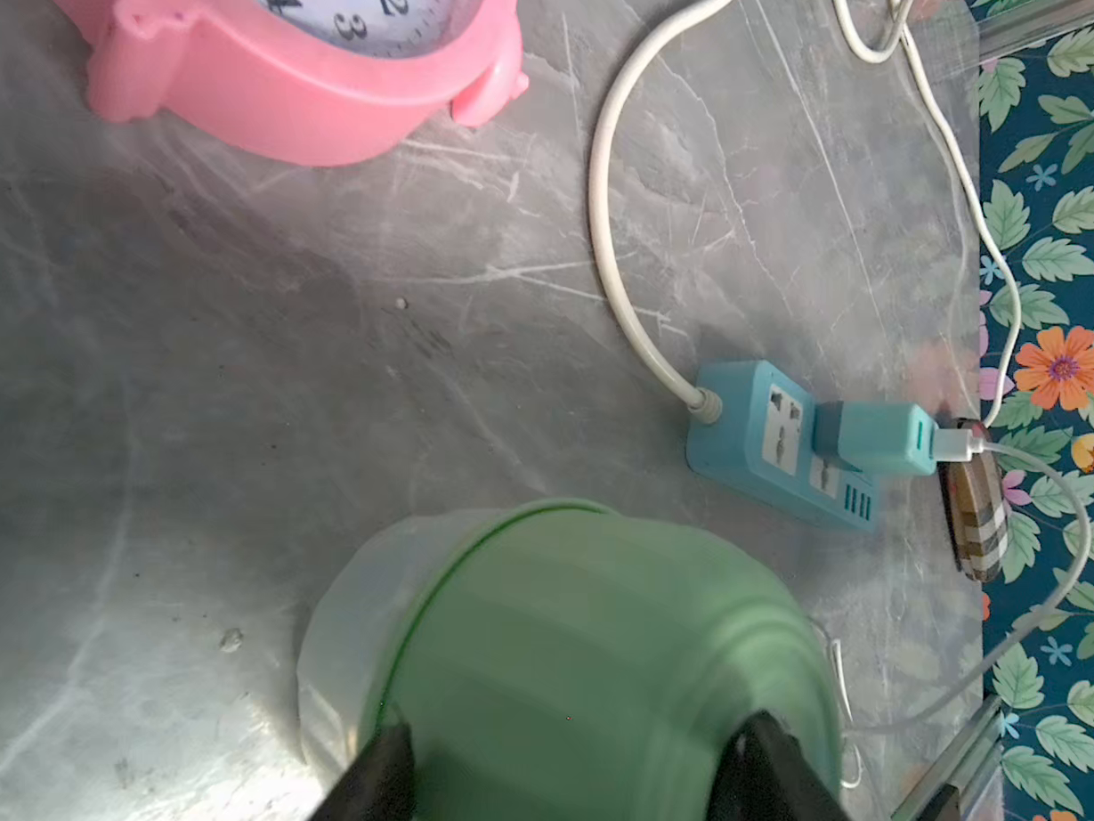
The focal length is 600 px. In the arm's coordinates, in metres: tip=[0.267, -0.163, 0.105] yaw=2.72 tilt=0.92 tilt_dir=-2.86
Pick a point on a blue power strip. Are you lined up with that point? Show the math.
Blue power strip: at (755, 450)
Spot straight below the gripper: (587, 755)
Error right in the picture ≈ 0.163 m
Error up in the picture ≈ 0.049 m
Picture right, in the arm's axes = (cos(yaw), sin(yaw)) = (cos(2.72), sin(2.72)) = (-0.912, 0.409)
Picture up, in the arm's axes = (-sin(yaw), cos(yaw)) = (-0.409, -0.912)
Move = error right × picture right + error up × picture up = 0.163 × (-0.912, 0.409) + 0.049 × (-0.409, -0.912) = (-0.169, 0.022) m
Goal = tip + move = (0.267, -0.163) + (-0.169, 0.022) = (0.098, -0.141) m
Distance to move = √((-0.169)² + 0.022²) = 0.170 m
Lined up (within 0.02 m)? 0.170 ≥ 0.02, so no
